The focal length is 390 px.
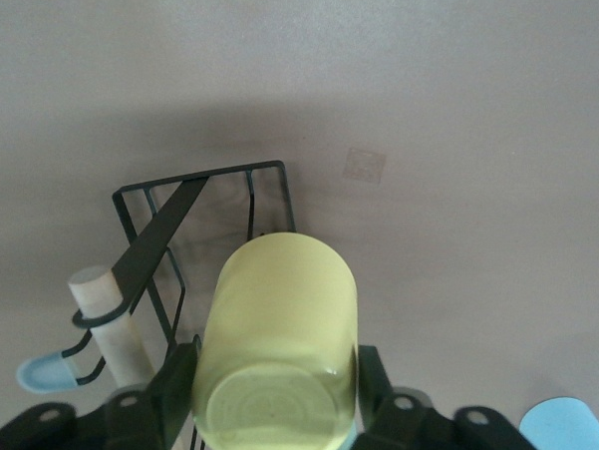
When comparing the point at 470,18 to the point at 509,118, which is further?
the point at 509,118

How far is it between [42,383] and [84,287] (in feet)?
0.26

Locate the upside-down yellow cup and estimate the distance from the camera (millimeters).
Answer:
[278,360], 127 millimeters

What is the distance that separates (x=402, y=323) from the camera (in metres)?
0.35

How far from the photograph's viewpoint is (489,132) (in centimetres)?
28.7

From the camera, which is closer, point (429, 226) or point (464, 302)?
point (429, 226)

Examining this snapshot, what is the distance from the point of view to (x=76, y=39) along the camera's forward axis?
25.6 centimetres

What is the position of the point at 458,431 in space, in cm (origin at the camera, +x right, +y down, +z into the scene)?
(4.3, 5.6, 10.3)

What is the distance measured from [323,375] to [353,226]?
0.20 meters

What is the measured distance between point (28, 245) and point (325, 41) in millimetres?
283

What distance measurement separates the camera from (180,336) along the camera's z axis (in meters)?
0.35

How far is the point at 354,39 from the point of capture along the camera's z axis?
10.24 inches

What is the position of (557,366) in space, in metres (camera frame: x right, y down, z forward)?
(0.259, 0.142, 0.381)

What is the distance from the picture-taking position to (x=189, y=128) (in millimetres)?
281

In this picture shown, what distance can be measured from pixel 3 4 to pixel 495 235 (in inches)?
15.46

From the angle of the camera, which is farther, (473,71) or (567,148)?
(567,148)

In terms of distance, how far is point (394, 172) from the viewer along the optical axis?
298 millimetres

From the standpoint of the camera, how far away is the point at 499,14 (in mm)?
256
